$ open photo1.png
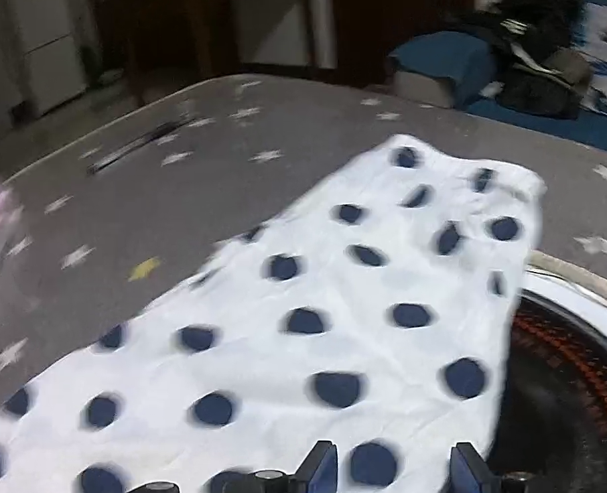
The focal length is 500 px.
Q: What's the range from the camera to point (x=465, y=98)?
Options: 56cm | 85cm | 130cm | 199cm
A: 130cm
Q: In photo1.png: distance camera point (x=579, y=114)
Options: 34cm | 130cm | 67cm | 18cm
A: 130cm
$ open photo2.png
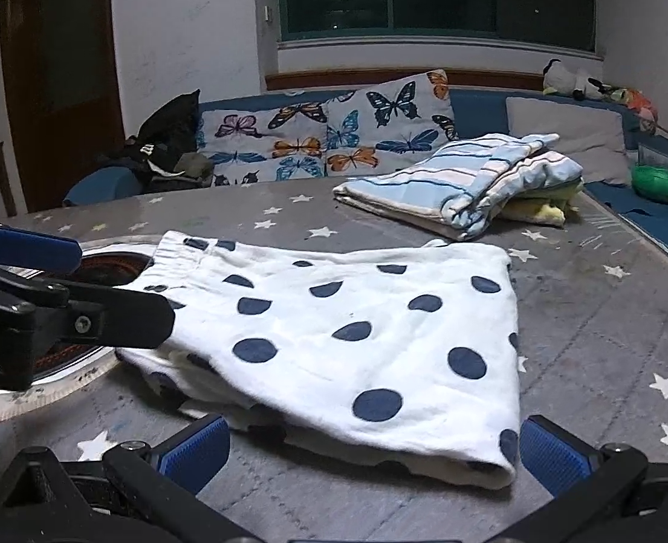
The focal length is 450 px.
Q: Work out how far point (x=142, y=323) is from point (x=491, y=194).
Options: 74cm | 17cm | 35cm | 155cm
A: 35cm
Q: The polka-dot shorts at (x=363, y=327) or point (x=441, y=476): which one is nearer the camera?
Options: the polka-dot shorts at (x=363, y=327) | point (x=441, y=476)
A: point (x=441, y=476)
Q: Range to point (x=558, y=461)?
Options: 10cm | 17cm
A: 10cm
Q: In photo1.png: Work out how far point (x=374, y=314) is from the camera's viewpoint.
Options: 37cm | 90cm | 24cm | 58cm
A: 24cm
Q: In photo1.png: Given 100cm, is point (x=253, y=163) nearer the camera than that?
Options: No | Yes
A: Yes
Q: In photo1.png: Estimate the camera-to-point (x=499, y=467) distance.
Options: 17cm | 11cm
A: 17cm
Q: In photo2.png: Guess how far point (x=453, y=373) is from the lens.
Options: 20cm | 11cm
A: 20cm
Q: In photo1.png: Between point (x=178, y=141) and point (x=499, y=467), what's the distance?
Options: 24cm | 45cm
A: 45cm
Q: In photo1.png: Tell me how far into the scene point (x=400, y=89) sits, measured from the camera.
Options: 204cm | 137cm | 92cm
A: 137cm
